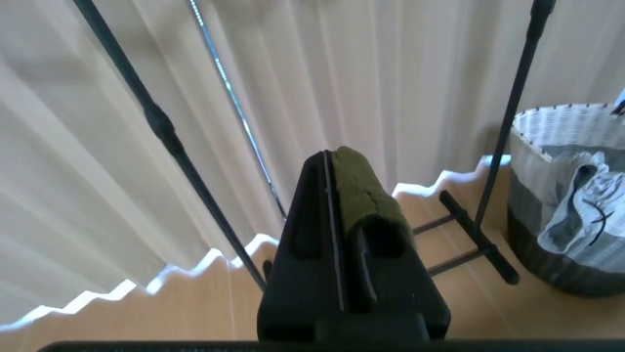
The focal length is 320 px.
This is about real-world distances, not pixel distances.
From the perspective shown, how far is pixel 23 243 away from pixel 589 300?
169.2 cm

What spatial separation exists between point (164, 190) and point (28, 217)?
361 mm

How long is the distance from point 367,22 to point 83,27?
1.968ft

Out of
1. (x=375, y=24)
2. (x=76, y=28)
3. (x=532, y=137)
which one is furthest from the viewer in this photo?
(x=532, y=137)

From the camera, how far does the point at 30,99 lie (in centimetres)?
68.2

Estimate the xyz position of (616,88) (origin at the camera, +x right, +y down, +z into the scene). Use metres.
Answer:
(1.170, -0.338, 1.188)

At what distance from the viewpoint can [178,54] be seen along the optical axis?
2.366 ft

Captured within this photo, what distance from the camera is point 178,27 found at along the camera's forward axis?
26.28 inches

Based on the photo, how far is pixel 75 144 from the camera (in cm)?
77.9

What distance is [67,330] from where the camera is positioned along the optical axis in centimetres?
114.9

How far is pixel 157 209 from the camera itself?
1.002m

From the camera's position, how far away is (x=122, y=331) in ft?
3.642

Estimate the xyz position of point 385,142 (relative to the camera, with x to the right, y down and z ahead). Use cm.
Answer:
(25.2, -11.5, 104.0)

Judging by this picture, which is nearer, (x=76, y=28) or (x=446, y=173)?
(x=76, y=28)

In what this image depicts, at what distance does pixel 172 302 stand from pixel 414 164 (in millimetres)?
1021

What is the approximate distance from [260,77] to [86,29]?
36.1 cm

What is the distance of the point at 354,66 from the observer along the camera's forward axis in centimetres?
84.0

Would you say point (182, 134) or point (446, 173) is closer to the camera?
point (182, 134)

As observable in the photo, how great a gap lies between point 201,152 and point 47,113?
0.355 meters

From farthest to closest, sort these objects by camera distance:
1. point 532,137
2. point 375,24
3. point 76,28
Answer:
point 532,137, point 375,24, point 76,28

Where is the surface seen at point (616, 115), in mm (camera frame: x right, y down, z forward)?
(803, -160, 815)

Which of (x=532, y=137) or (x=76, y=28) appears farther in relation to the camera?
(x=532, y=137)

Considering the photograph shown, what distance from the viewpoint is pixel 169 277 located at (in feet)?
3.988
